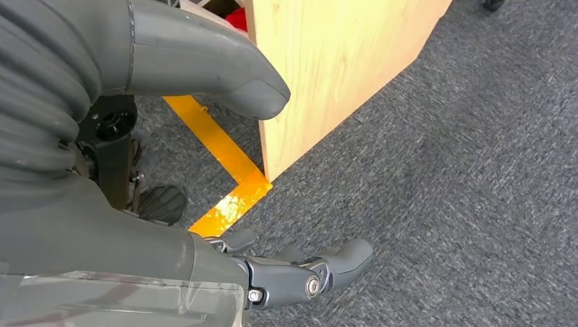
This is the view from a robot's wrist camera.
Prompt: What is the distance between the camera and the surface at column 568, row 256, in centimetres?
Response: Approximately 72.3cm.

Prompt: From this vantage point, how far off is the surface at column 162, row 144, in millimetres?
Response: Approximately 797mm.

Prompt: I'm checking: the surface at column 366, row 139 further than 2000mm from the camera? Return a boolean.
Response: False

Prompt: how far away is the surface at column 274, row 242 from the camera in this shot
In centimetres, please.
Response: Approximately 70.9cm.

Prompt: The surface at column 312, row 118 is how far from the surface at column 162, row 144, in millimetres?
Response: Approximately 403mm.

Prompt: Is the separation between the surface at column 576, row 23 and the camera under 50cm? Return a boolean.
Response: False

